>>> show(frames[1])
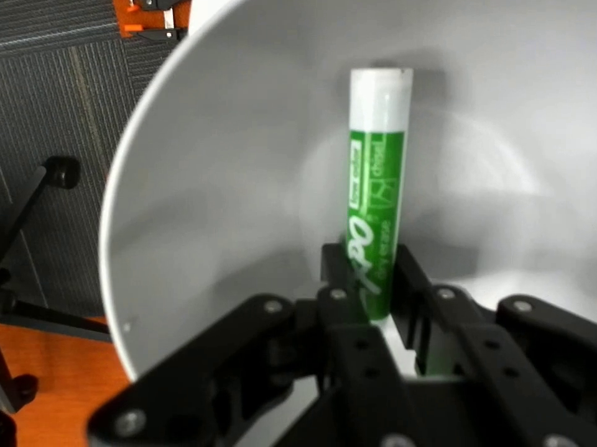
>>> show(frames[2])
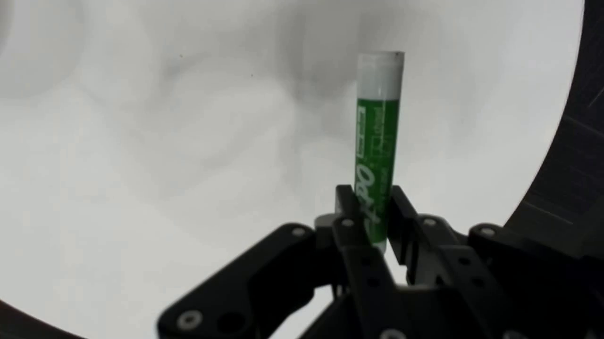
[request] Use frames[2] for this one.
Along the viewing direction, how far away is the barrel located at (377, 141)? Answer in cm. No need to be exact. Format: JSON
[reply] {"value_cm": 15}
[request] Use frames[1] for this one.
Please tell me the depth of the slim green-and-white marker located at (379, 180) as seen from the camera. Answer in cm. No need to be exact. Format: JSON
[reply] {"value_cm": 14}
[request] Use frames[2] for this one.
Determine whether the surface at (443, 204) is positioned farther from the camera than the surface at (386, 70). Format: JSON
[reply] {"value": true}
